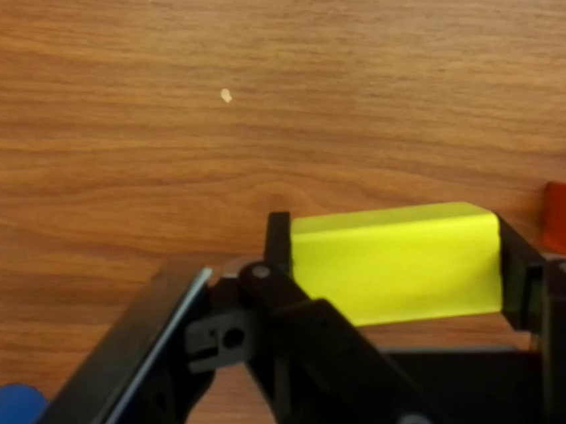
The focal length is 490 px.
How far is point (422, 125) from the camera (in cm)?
21.9
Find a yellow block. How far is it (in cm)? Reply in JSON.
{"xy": [398, 268], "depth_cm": 14.6}
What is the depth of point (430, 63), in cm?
21.6
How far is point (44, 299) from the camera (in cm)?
21.8
